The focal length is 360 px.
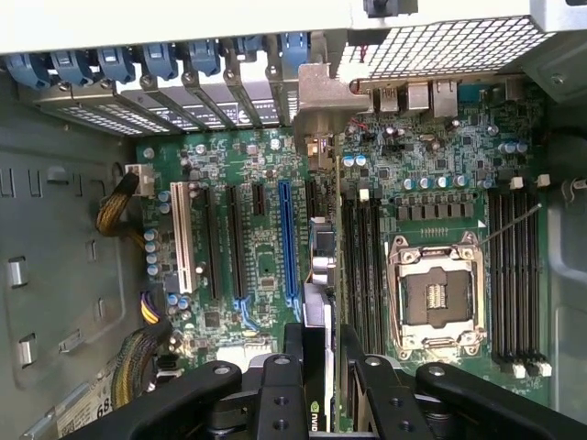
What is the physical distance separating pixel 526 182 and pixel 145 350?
0.977 feet

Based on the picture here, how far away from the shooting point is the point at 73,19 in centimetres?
13.0

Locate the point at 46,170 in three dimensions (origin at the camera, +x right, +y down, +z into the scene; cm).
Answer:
(-13.3, -2.8, 19.3)

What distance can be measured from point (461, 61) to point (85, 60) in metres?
0.207

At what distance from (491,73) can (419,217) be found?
111mm

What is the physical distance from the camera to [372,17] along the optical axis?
0.131 metres

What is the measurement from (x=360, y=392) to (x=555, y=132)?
10.60 inches

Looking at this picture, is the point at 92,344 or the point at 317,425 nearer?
the point at 317,425

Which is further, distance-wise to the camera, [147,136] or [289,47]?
[147,136]

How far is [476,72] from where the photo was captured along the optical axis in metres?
0.242

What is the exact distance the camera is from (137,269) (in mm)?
284

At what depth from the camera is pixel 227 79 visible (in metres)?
0.174

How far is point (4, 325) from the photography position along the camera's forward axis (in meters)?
0.162

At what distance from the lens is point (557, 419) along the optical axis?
0.082 meters

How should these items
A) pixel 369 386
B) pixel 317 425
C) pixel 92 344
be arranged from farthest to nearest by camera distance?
1. pixel 92 344
2. pixel 317 425
3. pixel 369 386

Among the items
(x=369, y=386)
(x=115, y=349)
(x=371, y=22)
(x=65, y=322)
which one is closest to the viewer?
(x=369, y=386)

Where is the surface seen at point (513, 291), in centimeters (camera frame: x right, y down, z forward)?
(17.7, 5.5, 29.0)

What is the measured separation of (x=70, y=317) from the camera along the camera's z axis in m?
0.205

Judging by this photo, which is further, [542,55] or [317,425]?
[542,55]

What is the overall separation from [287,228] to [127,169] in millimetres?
126

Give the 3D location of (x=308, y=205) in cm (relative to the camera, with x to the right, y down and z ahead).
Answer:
(1.1, -1.4, 28.1)

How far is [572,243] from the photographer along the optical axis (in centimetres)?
27.0

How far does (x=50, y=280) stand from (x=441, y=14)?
22.0cm
